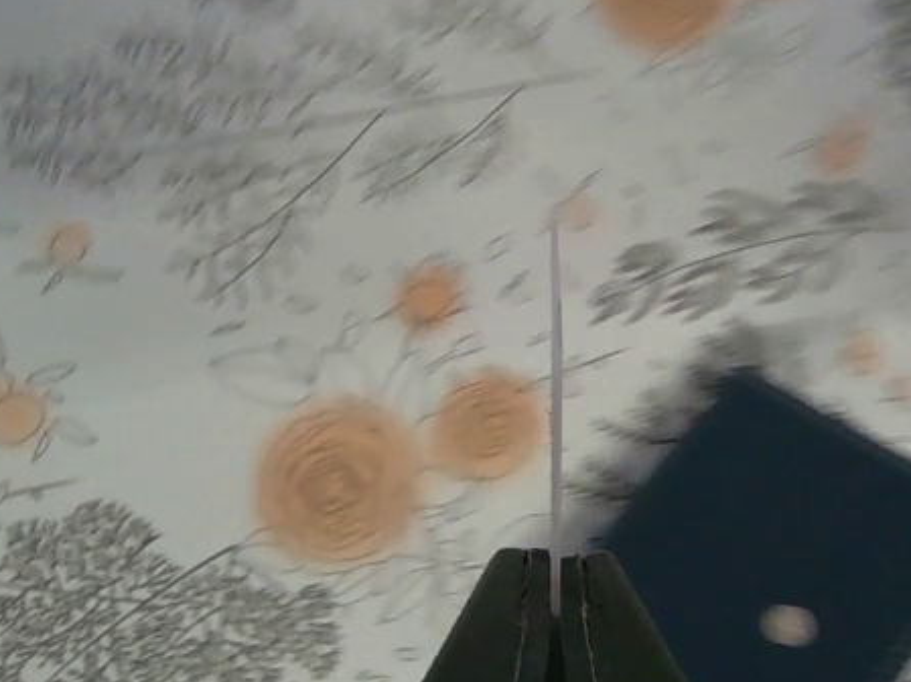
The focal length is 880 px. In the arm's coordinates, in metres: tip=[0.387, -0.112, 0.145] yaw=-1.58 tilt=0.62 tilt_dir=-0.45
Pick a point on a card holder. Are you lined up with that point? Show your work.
Card holder: at (792, 540)
Spot straight below the gripper: (403, 472)
Error right in the picture ≈ 0.087 m
Error up in the picture ≈ -0.015 m
Picture right, in the arm's axes = (cos(yaw), sin(yaw)) = (cos(-1.58), sin(-1.58)) = (-0.009, -1.000)
Picture up, in the arm's axes = (-sin(yaw), cos(yaw)) = (1.000, -0.009)
Move = error right · picture right + error up · picture up = 0.087 · (-0.009, -1.000) + (-0.015) · (1.000, -0.009) = (-0.016, -0.087) m
Target = tip + move = (0.387, -0.112) + (-0.016, -0.087) = (0.371, -0.199) m
Length of the move = √((-0.016)² + (-0.087)²) = 0.088 m
Lined up (within 0.02 m)? 0.088 ≥ 0.02, so no
